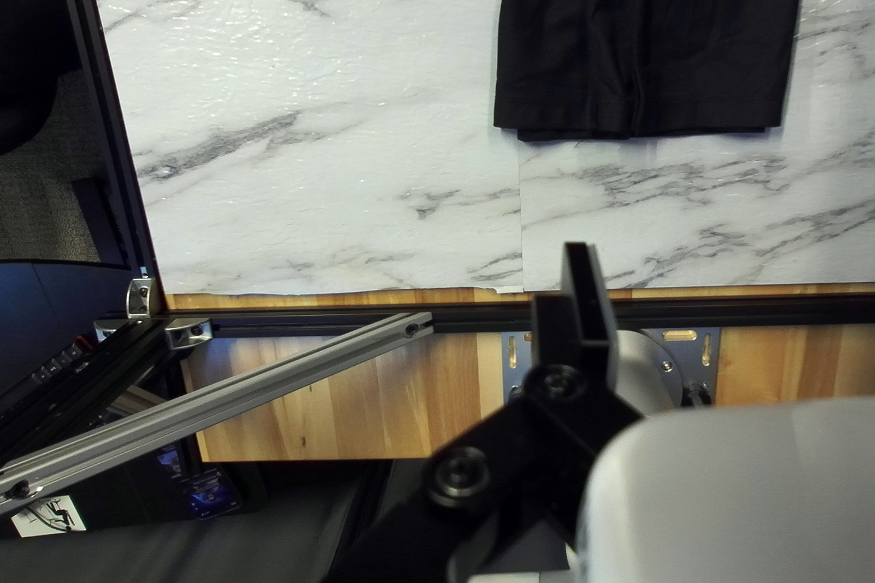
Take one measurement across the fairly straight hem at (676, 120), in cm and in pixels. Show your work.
True span ~ 21.0 cm
Endpoints: (494, 120), (780, 120)
Span in pixels = 780 - 494 = 286 px
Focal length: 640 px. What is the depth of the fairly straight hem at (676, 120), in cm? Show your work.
Distance from the camera = focal length * true span / span in pixels = 640 * 21.0 / 286 = 47.0 cm
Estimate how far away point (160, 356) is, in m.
0.519
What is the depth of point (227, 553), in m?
0.998
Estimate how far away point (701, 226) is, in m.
0.518
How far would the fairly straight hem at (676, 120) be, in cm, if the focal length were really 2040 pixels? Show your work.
Distance from the camera = focal length * true span / span in pixels = 2040 * 21.0 / 286 = 149.8 cm
